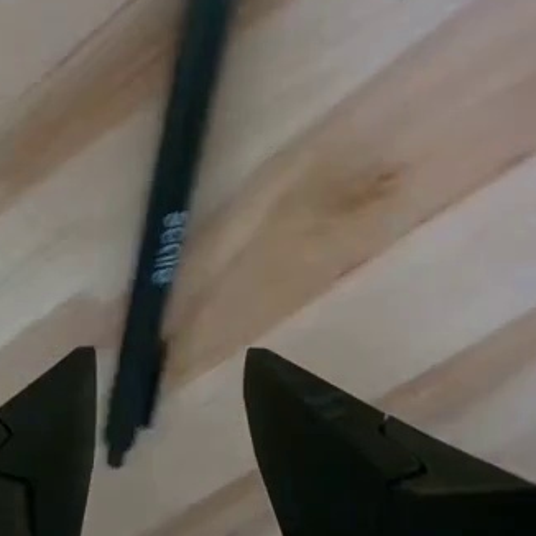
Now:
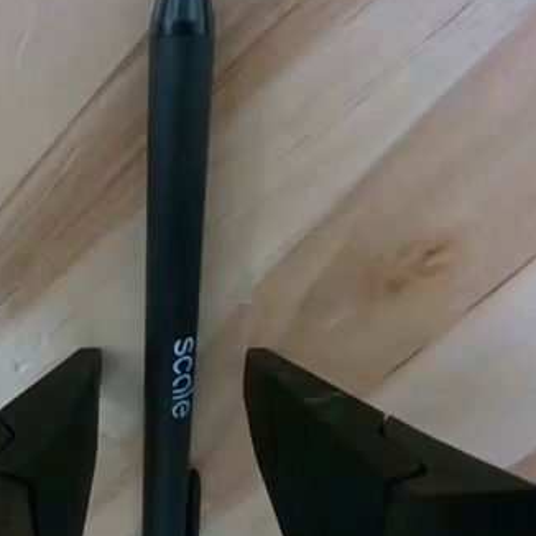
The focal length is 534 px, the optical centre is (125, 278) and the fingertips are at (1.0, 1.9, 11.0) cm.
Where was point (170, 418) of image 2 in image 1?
[150, 283]
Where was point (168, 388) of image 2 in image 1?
[154, 256]
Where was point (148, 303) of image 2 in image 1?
[153, 186]
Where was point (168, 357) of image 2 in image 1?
[157, 228]
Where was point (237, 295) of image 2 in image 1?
[223, 187]
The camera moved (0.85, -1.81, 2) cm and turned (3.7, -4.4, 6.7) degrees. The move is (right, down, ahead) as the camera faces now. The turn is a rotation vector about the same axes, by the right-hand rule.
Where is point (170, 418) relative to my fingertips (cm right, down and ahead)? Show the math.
Match in image 1: (150, 283)
Lens distortion: small
Corrected for the turn = (150, 283) rotated by (-3.7, 4.4, -6.7) degrees = (194, 312)
Parallax in y = 312 - 418 = -106 px
Pixels from centre = 312 - 278 = 34 px
Depth = (focal length × move down - pixels from centre × move ahead) / parallax = (534 × (-1.81) - 34 × 2) / (-106) = (-966.54 - 68) / (-106) = -1034.54 / (-106) = 9.8 cm
Right of the camera = (x - centre x) × depth / focal length = (170 - 125) × 9.8 / 534 = 0.8 cm
Down from the camera = (y - centre y) × depth / focal length = (418 - 278) × 9.8 / 534 = 2.6 cm
From the fingertips = (right, down, depth) - fingertips = (0.8, 2.6, 9.8) - (1.0, 1.9, 11.0) = (-0.2, 0.7, -1.2) cm
Between the fingers? yes
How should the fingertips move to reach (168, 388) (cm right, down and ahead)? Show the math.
Match in image 1: (154, 256)
Lens distortion: small
Corrected for the turn = (154, 256) rotated by (-3.7, 4.4, -6.7) degrees = (194, 285)
Parallax in y = 285 - 388 = -103 px
Pixels from centre = 285 - 278 = 7 px
Depth = (focal length × move down - pixels from centre × move ahead) / parallax = (534 × (-1.81) - 7 × 2) / (-103) = (-966.54 - 14) / (-103) = -980.54 / (-103) = 9.5 cm
Right of the camera = (x - centre x) × depth / focal length = (168 - 125) × 9.5 / 534 = 0.8 cm
Down from the camera = (y - centre y) × depth / focal length = (388 - 278) × 9.5 / 534 = 2.0 cm
From the fingertips = (right, down, depth) - fingertips = (0.8, 2.0, 9.5) - (1.0, 1.9, 11.0) = (-0.2, 0.1, -1.5) cm
Between the fingers? yes
